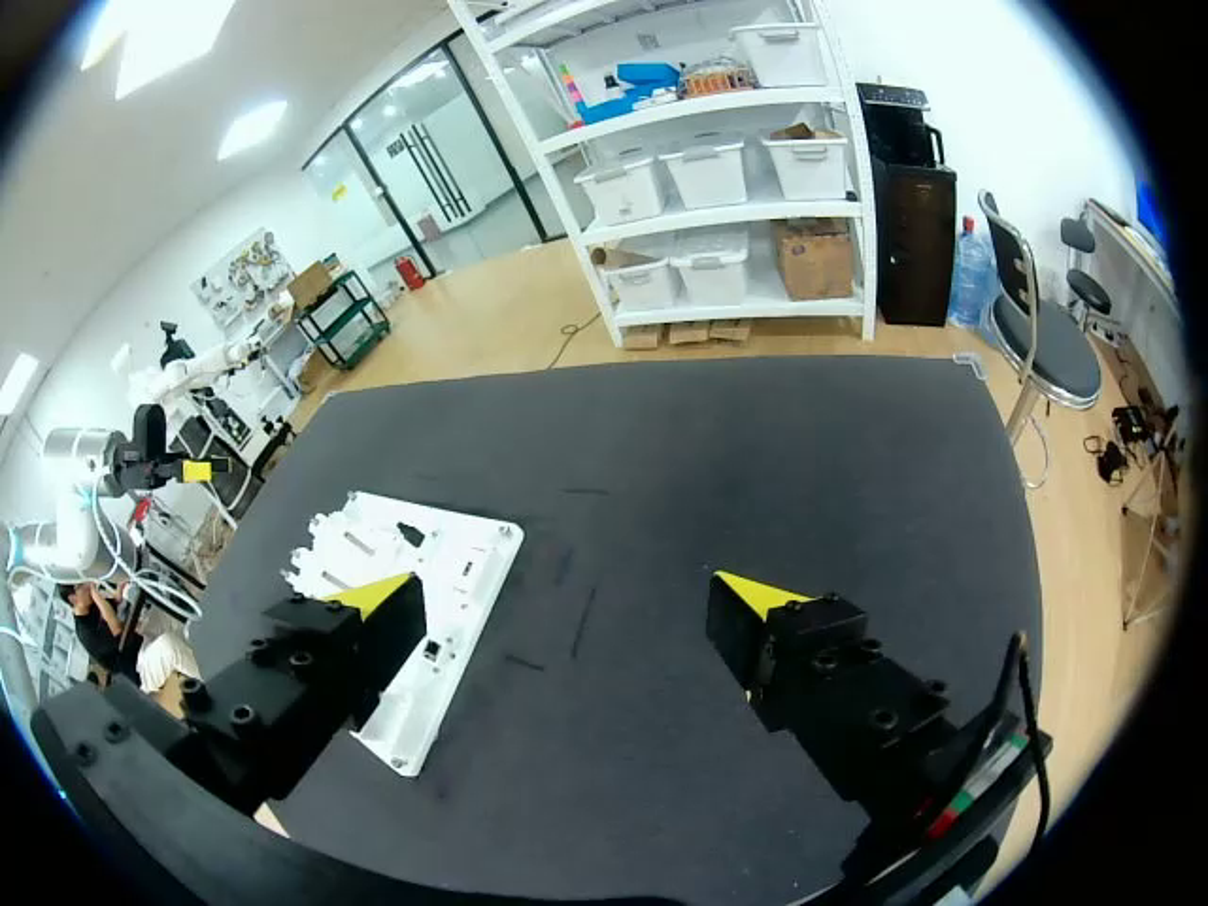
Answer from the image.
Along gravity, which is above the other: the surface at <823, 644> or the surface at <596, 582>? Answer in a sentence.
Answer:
The surface at <823, 644> is higher.
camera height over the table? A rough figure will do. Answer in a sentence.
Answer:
The camera is at 280 mm.
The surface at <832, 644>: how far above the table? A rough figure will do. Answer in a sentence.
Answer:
It's 193 mm up.
